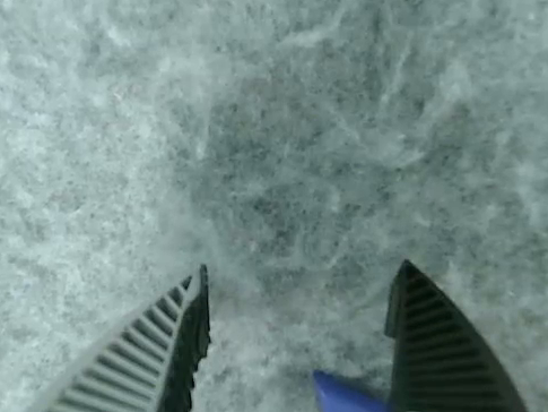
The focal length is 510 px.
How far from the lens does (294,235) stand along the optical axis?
0.129 m

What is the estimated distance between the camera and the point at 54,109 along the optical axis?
0.121 meters

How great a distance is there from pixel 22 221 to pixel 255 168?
0.195ft

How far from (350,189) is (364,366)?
0.048m

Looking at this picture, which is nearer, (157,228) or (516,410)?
(516,410)

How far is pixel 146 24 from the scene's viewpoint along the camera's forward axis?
11.8 centimetres

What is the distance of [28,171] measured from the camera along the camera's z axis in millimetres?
123

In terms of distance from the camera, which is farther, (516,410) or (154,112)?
(154,112)

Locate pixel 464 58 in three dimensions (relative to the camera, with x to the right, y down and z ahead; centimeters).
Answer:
(4.5, -3.4, 12.2)

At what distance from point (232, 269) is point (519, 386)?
85 millimetres

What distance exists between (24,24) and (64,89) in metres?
0.017

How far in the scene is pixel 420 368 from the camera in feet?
0.297

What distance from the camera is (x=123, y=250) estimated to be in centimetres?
12.8

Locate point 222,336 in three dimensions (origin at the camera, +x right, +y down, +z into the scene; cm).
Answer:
(-1.4, 3.4, 13.3)

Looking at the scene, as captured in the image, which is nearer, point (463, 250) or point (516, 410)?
point (516, 410)

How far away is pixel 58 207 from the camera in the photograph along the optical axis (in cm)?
12.5

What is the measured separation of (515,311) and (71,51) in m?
0.129

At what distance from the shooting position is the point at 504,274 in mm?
133

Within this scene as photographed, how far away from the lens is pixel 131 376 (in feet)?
0.292

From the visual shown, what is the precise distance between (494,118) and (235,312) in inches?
3.15

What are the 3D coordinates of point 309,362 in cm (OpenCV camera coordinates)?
(0.9, 4.2, 13.5)
